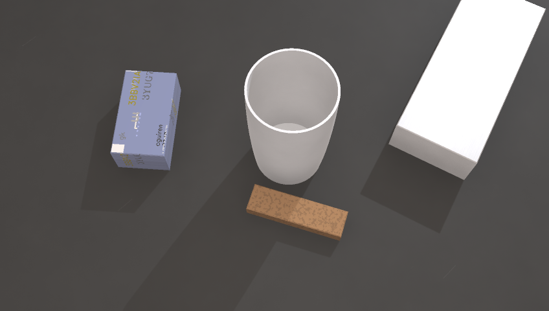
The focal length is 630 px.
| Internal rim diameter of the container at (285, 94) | 0.071 m |
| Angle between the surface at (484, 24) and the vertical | 90° |
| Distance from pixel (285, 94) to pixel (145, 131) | 0.133 m |
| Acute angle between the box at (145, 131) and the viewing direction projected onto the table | 3° |
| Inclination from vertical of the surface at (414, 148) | 0° |
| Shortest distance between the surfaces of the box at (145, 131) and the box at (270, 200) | 0.083 m |
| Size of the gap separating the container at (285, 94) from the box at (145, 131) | 0.076 m |
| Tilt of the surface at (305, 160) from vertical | 2° |
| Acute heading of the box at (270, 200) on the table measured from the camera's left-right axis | 17° |
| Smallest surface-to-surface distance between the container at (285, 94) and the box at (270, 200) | 0.010 m |
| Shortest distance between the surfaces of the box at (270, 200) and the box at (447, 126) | 0.084 m |
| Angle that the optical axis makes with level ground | 67° |
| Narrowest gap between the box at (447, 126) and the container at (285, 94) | 0.062 m |
